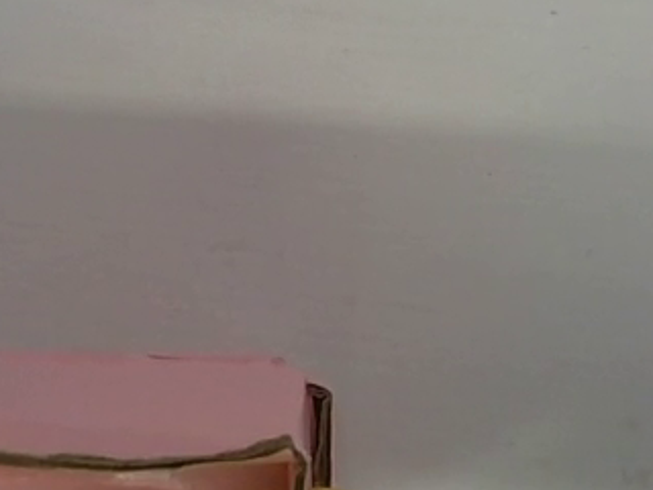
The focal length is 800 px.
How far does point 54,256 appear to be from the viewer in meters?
0.213

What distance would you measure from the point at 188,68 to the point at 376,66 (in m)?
0.054

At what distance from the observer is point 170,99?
22.4 cm

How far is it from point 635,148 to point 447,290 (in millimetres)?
66

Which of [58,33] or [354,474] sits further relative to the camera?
[58,33]

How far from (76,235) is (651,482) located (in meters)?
0.161

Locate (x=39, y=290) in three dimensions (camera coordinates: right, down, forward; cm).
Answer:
(-7.7, 1.2, 21.1)

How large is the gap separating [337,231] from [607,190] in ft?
0.241

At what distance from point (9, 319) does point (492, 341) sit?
0.127 metres

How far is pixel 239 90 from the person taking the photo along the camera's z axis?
0.738 ft

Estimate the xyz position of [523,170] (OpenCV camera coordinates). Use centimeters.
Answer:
(5.3, -2.0, 22.0)

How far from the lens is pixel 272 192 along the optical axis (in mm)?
218

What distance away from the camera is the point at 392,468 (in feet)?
0.658

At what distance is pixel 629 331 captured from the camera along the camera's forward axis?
20.9 cm

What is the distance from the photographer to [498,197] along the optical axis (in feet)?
0.715

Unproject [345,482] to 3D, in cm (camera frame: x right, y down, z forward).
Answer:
(0.5, 5.9, 19.9)

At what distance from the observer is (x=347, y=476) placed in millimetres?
200

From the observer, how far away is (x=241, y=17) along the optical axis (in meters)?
0.231

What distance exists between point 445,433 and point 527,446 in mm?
20
